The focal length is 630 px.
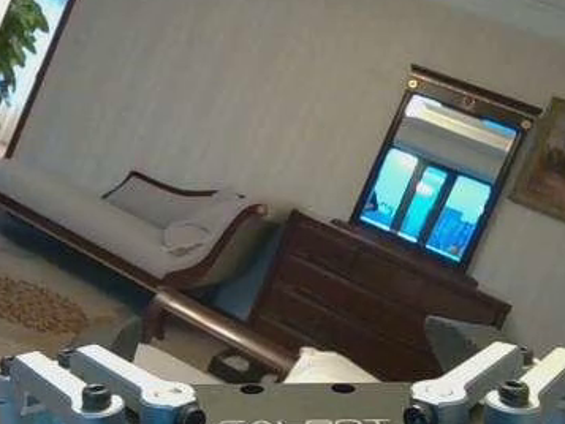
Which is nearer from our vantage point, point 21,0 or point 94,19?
point 94,19

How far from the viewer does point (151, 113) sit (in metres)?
3.983

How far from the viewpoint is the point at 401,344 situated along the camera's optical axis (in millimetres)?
3110

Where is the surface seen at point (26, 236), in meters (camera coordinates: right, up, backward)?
(-1.568, -0.153, -3.758)

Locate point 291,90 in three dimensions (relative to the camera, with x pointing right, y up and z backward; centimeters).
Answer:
(5.7, 73.2, -377.8)

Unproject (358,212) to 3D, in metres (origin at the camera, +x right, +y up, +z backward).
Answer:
(0.434, -0.005, -3.626)

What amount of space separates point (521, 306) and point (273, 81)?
6.262ft

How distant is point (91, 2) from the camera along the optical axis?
13.482 ft

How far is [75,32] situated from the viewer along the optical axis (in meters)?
4.131

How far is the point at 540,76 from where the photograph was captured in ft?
11.374

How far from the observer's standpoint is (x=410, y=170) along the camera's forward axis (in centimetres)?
358.5

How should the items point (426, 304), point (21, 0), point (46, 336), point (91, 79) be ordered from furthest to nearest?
1. point (21, 0)
2. point (91, 79)
3. point (426, 304)
4. point (46, 336)

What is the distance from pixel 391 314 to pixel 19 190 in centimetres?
208.5

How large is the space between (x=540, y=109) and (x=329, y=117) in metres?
1.152

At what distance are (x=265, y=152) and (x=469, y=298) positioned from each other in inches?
58.03

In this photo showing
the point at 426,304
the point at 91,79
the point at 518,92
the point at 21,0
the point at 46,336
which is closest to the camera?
the point at 46,336

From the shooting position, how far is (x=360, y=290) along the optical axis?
10.369 ft

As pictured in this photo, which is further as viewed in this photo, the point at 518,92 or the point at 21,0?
the point at 21,0

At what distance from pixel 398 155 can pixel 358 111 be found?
0.354 m

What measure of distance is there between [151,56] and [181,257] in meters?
1.526

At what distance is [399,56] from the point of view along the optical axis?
3640 mm

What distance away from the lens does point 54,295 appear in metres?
3.044

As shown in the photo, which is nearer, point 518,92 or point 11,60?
point 518,92
